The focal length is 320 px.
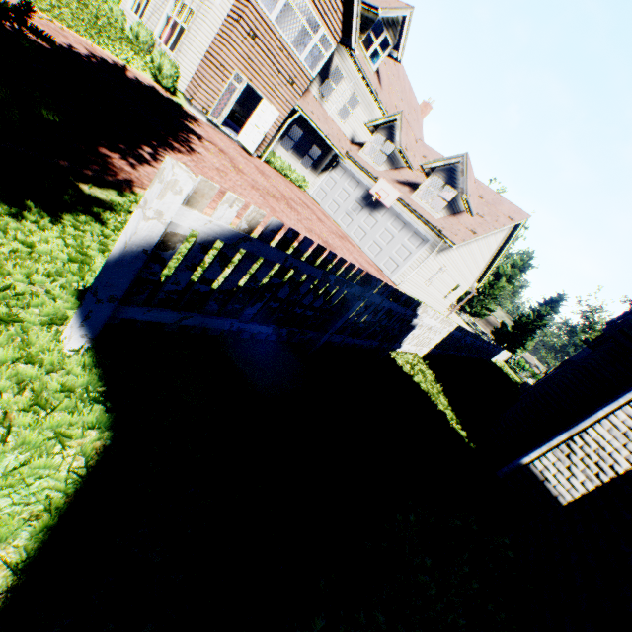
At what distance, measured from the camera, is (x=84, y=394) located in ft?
6.33

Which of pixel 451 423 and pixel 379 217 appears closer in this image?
pixel 451 423

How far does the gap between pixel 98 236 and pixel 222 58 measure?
12.9 meters

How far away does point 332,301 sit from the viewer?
3.72 meters

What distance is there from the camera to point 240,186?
10.0 meters

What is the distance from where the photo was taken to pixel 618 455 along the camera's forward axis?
469 centimetres

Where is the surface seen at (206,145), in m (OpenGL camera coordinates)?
(-3.83, 5.97, -11.08)

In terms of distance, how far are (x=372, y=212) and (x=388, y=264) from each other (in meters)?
3.43

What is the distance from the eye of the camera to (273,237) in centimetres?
243

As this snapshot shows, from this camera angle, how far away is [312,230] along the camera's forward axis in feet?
41.2

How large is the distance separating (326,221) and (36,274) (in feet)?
53.5

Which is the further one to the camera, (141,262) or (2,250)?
(2,250)

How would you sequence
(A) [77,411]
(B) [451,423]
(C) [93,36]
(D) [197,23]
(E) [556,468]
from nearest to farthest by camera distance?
1. (A) [77,411]
2. (E) [556,468]
3. (B) [451,423]
4. (C) [93,36]
5. (D) [197,23]

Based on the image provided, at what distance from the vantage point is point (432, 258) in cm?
1664

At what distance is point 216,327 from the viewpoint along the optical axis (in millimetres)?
2807

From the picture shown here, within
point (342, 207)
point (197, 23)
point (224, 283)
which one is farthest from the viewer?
point (342, 207)

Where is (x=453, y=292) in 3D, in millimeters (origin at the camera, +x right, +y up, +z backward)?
(10197, 1718, -23391)

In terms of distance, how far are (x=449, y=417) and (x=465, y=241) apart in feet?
40.4

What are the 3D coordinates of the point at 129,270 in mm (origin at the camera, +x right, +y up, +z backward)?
(-1096, 270, -1861)

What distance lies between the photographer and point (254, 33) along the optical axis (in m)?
12.8

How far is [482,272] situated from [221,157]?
65.9 feet

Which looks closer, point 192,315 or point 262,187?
point 192,315

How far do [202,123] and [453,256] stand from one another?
14.4 meters
